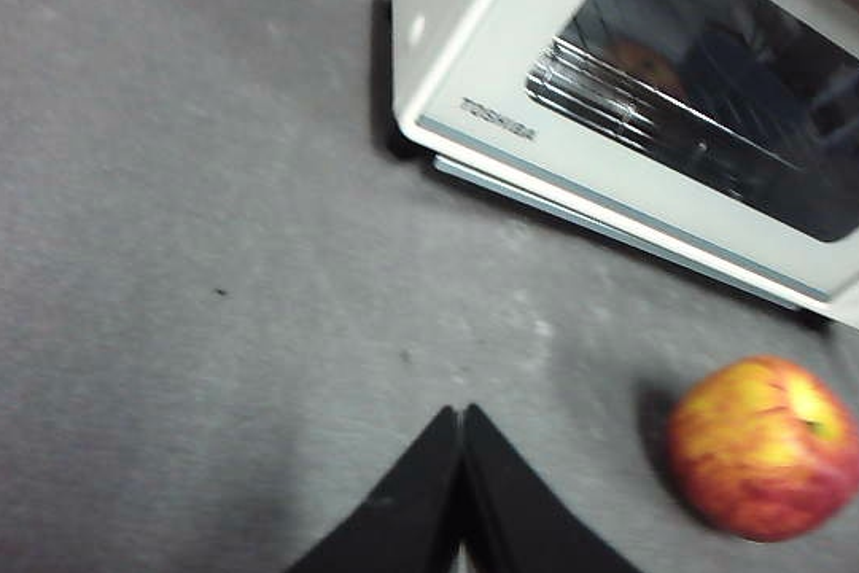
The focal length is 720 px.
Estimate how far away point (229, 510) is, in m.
0.213
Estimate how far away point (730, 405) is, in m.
0.297
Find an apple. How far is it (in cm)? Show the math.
Pixel: (767, 449)
Opposite edges: (687, 503), (839, 398)
Apparent span = √((839 - 687)² + (503 - 398)²) = 185 px
Physical span ≈ 7.9 cm
Distance = focal length × physical span / apparent span = 720 × 7.9 / 185 = 30.7 cm
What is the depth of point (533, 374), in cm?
32.3
